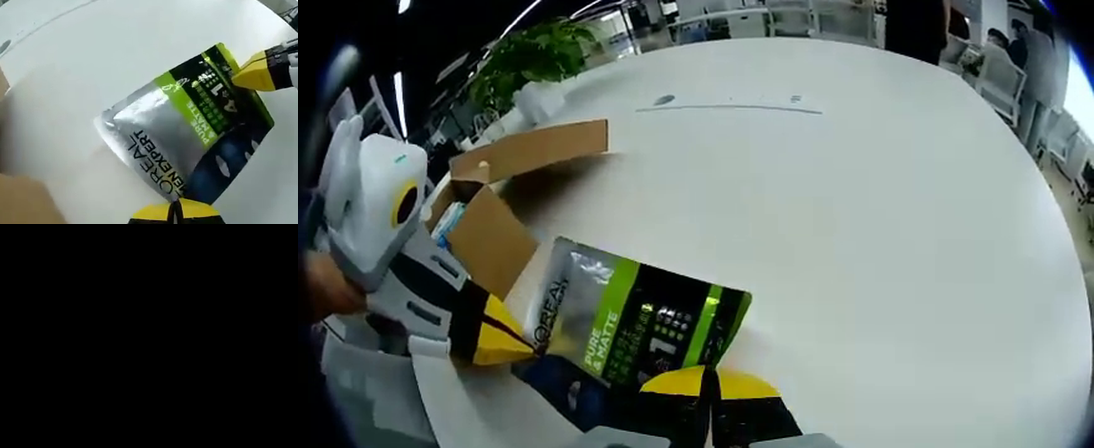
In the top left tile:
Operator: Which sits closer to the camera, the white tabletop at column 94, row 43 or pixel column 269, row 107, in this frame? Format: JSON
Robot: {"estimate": "pixel column 269, row 107"}
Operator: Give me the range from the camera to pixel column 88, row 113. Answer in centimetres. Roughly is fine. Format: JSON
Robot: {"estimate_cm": 15}
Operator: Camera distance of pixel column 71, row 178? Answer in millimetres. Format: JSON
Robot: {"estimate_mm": 126}
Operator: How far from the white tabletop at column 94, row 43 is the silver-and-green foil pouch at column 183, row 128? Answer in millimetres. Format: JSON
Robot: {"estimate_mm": 164}
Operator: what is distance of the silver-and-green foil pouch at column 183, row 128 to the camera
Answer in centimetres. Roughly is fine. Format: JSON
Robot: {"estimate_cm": 14}
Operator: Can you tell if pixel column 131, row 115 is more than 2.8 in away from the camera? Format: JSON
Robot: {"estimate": true}
